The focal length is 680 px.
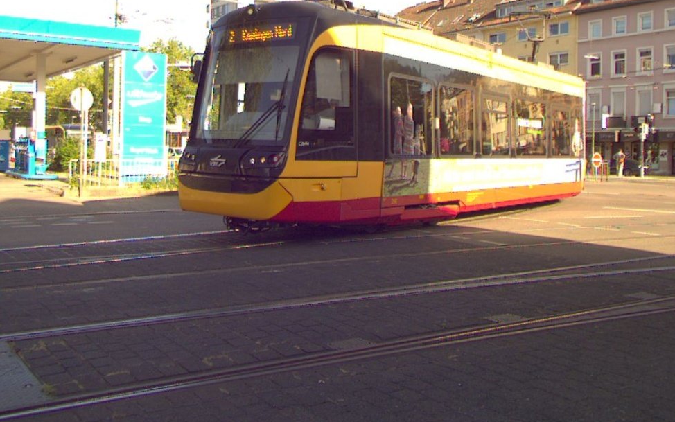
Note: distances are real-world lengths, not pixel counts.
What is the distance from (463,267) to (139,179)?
12.3 meters

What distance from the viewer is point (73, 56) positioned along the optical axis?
1049 inches

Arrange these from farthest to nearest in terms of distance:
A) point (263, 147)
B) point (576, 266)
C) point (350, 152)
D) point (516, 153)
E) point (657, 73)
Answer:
point (657, 73), point (516, 153), point (350, 152), point (263, 147), point (576, 266)

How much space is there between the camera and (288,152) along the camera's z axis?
9.33 meters

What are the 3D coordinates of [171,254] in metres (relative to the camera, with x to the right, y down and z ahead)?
(-2.02, 0.51, 8.17)

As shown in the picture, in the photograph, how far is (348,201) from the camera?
1001 centimetres

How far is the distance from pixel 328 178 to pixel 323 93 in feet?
5.62

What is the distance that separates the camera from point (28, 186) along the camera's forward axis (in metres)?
18.0

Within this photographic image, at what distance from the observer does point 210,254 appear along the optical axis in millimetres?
8183

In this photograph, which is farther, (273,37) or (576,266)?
(273,37)

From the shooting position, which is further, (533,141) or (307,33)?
(533,141)

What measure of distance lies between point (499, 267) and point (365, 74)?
11.5 feet

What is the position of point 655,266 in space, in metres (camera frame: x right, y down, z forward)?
(3.70, 0.59, 8.81)

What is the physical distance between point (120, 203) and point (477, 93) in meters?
8.19

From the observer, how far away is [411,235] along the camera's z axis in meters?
10.4

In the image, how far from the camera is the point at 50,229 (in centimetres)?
1018

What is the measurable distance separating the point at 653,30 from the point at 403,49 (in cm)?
5713

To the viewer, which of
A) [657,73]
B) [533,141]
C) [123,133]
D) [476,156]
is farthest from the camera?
[657,73]

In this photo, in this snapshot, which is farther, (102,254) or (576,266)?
(576,266)

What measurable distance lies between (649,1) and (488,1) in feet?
62.6

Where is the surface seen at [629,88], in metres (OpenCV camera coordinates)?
(24.88, -10.35, 62.64)

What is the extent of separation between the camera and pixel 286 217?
31.3 ft

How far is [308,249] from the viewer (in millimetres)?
8876
